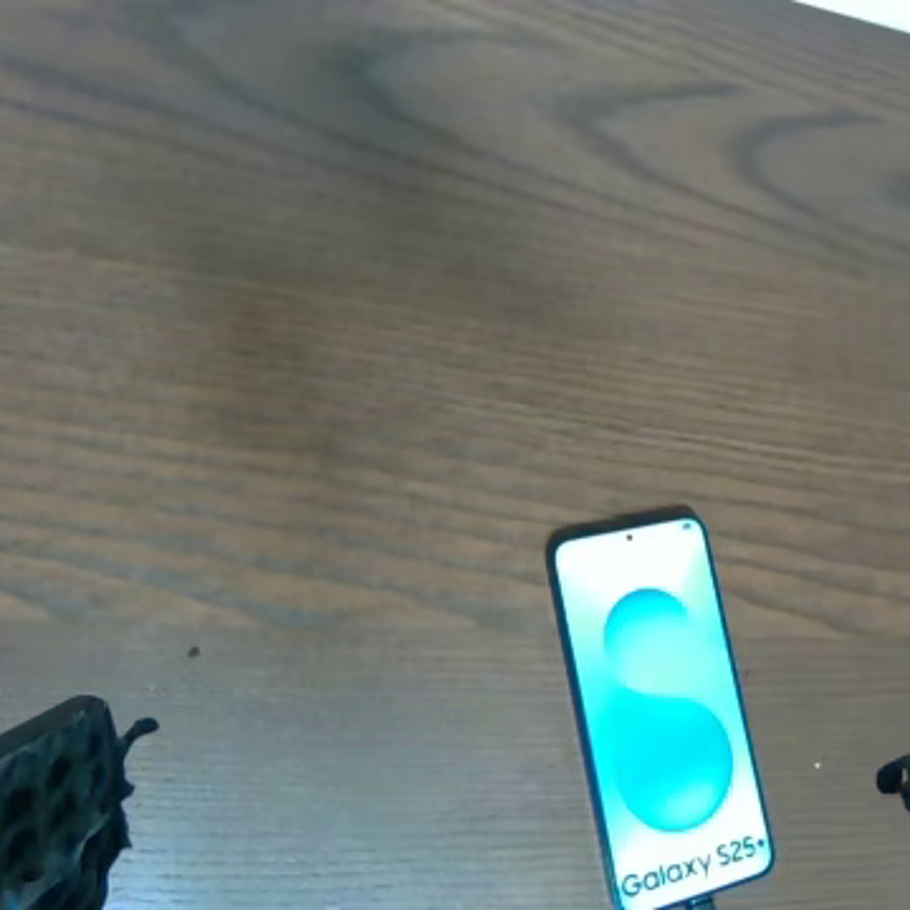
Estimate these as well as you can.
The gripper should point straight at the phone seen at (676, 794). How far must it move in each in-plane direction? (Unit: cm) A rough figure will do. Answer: right 7 cm, down 21 cm
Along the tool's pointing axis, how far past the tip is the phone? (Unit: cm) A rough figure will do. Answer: roughly 18 cm
